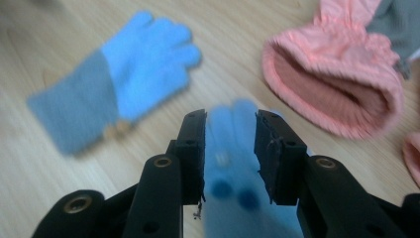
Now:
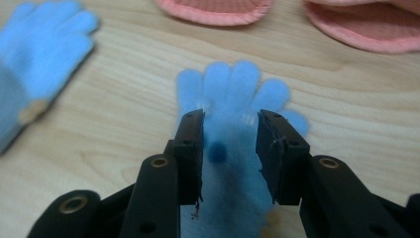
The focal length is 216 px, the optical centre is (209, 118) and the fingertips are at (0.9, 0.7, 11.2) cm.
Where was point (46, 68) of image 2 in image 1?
[140, 91]
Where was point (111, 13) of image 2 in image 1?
[214, 53]
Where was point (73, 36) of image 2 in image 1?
[175, 66]
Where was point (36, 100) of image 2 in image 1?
[122, 119]
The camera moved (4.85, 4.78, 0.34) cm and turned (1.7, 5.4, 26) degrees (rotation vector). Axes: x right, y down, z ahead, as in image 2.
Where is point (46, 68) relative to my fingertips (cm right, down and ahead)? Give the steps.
In image 1: (140, 91)
Lens distortion: small
With the camera's turn undone = (140, 91) rotated by (-1.7, -5.4, -26) degrees = (114, 135)
Disparity in x = 114 - 46 = 68 px
Pixels from centre = 114 - 209 = -95 px
Depth = (focal length · move right - pixels from centre · move ahead) / disparity = (216 · 4.85 - (-95) · 0.34) / 68 = (1047.6 - (-32.3)) / 68 = 1079.9 / 68 = 15.9 cm
Right of the camera ≈ -12.2 cm
Down from the camera ≈ -3.7 cm
Offset = (right, down, depth) - fingertips = (-12.2, -3.7, 15.9) - (0.9, 0.7, 11.2) = (-13.1, -4.4, 4.7) cm
If I closed now, would that point be between the fingertips? no
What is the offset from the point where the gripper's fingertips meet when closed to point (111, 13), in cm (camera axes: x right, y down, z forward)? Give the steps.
In image 1: (214, 53)
Lens distortion: small
With the camera's turn undone = (214, 53) rotated by (-1.7, -5.4, -26) degrees = (167, 68)
Disparity in x = 167 - 111 = 56 px
Pixels from centre = 167 - 209 = -42 px
Depth = (focal length · move right - pixels from centre · move ahead) / disparity = (216 · 4.85 - (-42) · 0.34) / 56 = (1047.6 - (-14.28)) / 56 = 1061.88 / 56 = 19.0 cm
Right of the camera ≈ -8.7 cm
Down from the camera ≈ -9.3 cm
Offset = (right, down, depth) - fingertips = (-8.7, -9.3, 19.0) - (0.9, 0.7, 11.2) = (-9.6, -10.0, 7.8) cm
If I closed now, would that point be between the fingertips? no
